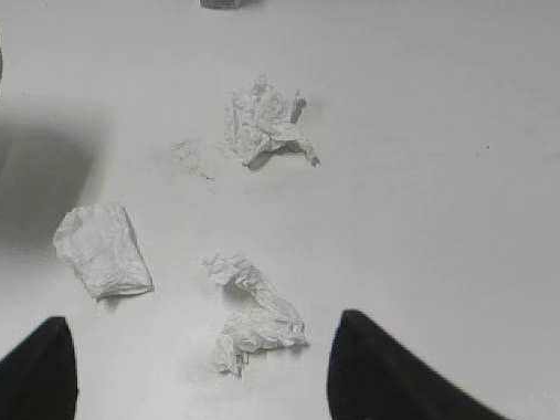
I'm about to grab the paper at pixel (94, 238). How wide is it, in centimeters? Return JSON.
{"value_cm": 5.1}
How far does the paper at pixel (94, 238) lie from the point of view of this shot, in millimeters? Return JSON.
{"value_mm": 396}
